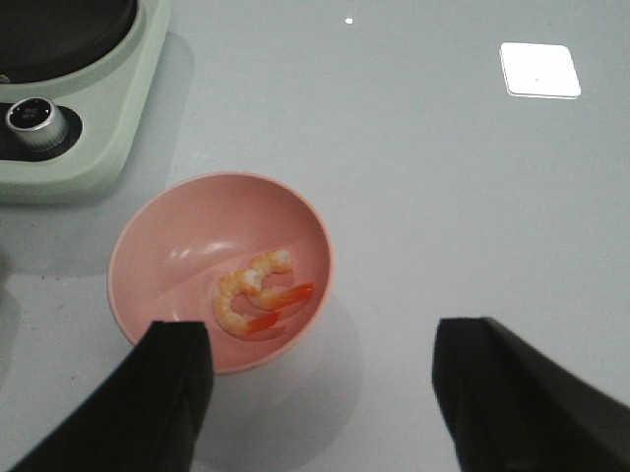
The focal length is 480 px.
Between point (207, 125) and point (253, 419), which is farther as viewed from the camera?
point (207, 125)

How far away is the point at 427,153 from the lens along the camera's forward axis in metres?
0.411

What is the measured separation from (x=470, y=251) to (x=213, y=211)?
7.53 inches

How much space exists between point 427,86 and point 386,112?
0.173 feet

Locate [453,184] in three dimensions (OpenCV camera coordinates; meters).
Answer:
(0.115, -0.033, 0.395)

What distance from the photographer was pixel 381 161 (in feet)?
1.332

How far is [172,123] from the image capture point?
16.73 inches

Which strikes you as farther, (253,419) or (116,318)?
(253,419)

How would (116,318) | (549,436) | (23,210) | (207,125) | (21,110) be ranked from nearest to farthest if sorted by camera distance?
(549,436)
(116,318)
(21,110)
(23,210)
(207,125)

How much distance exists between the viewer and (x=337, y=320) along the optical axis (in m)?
0.335

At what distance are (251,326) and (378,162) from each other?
0.578 ft

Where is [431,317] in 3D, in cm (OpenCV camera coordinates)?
(8.3, 6.4, 33.7)

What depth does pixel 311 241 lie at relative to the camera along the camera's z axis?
32.2cm

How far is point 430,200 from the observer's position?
15.24 inches

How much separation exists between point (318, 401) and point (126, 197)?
0.709 feet

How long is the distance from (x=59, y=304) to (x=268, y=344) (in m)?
0.152

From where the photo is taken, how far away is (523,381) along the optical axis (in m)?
0.087

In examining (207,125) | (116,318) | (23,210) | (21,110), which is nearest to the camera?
(116,318)

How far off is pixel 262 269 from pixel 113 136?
141 millimetres

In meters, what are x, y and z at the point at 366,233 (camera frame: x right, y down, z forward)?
(0.042, 0.007, 0.370)

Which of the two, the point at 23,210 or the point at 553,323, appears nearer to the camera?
the point at 553,323

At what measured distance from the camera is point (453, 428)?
101 mm

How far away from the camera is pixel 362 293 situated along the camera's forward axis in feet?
1.132
